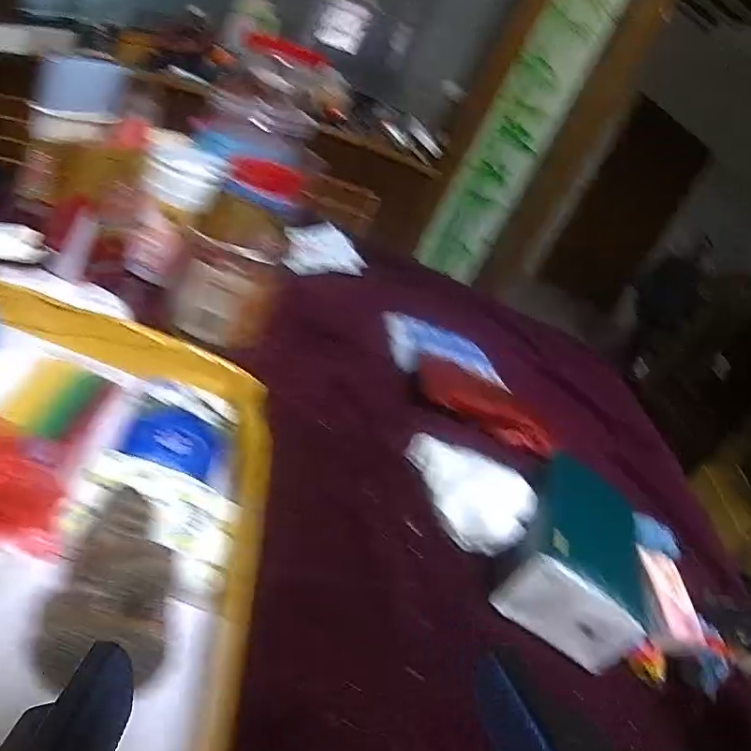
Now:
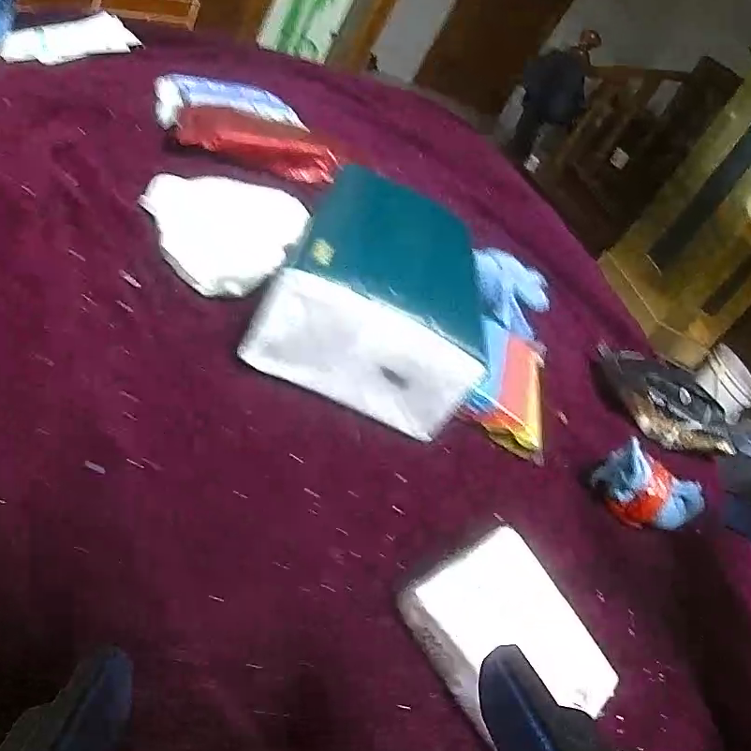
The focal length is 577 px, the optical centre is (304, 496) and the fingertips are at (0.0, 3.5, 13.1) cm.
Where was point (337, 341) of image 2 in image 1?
[560, 605]
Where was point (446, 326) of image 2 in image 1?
[625, 599]
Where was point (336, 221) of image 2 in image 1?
[563, 513]
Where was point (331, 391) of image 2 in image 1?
[547, 636]
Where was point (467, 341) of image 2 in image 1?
[635, 608]
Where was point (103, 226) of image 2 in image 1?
[385, 472]
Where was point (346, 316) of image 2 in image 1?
[571, 592]
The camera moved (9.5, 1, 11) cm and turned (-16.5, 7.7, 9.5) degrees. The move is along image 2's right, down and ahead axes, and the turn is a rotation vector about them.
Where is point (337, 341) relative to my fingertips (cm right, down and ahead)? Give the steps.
Match in image 1: (560, 605)
Lens distortion: too large to triangulate
Depth ≈ 22.0 cm
Right of the camera ≈ 1.3 cm
Down from the camera ≈ -6.1 cm
From the fingertips = (right, down, depth) - fingertips = (1.3, -6.1, 22.0) - (0.0, 3.5, 13.1) = (1.3, -9.6, 8.9) cm
Between the fingers? no
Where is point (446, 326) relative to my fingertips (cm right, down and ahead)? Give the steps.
Match in image 1: (625, 599)
Lens distortion: too large to triangulate
Depth ≈ 21.5 cm
Right of the camera ≈ 5.6 cm
Down from the camera ≈ -6.7 cm
From the fingertips = (right, down, depth) - fingertips = (5.6, -6.7, 21.5) - (0.0, 3.5, 13.1) = (5.6, -10.2, 8.4) cm
Between the fingers? no
